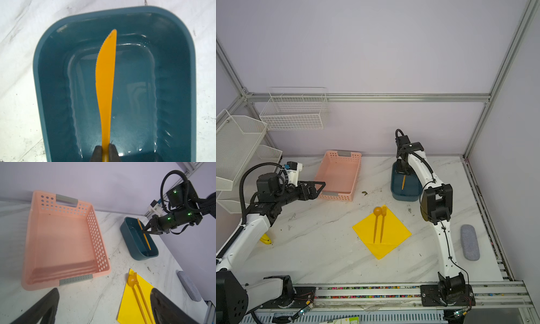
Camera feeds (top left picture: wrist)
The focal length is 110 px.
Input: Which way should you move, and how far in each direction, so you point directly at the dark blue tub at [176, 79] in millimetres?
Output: 89 mm right, then 39 mm up
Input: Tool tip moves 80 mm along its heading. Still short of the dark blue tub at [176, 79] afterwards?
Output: nope
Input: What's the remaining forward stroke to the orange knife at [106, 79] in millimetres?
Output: 13 mm
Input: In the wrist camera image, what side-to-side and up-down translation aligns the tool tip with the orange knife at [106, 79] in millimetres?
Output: 3 mm right, then 58 mm up
